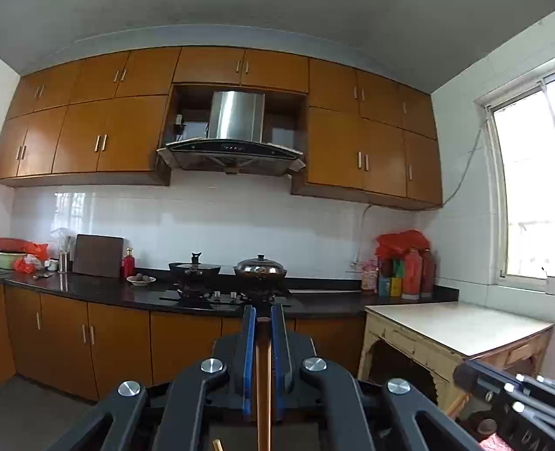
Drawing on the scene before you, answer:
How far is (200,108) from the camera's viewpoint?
184.1cm

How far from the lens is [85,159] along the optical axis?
134.4 centimetres

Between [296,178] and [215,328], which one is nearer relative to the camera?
[215,328]

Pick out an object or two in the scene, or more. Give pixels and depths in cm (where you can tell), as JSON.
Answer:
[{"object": "kitchen counter", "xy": [90, 287], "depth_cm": 128.0}, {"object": "wooden chopstick", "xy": [263, 419]}, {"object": "stove", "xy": [221, 295], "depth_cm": 145.3}]

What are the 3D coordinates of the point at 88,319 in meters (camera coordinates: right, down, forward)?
(-1.002, 0.485, 1.102)

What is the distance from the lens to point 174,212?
1.780 metres

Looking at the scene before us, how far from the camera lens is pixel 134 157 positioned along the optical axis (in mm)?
1403

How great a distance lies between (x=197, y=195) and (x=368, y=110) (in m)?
1.348

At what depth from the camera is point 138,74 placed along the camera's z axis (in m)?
1.434

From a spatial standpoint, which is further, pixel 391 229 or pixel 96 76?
pixel 391 229

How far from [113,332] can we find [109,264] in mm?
634

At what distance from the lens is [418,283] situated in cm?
164.1

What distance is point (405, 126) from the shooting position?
1745mm

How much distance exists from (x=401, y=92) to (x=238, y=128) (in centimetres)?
132.0

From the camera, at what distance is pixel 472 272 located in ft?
4.590

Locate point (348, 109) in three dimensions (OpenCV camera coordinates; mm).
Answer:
(482, -790, 1660)

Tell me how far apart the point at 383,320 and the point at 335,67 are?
5.495 feet
